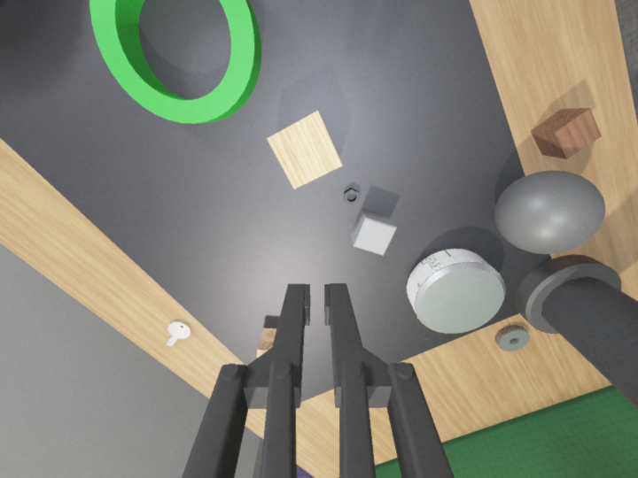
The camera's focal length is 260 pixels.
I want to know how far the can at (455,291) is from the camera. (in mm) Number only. 244
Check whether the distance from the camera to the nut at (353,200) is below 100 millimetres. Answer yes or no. No.
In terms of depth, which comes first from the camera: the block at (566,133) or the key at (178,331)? block
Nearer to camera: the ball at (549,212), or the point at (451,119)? ball at (549,212)
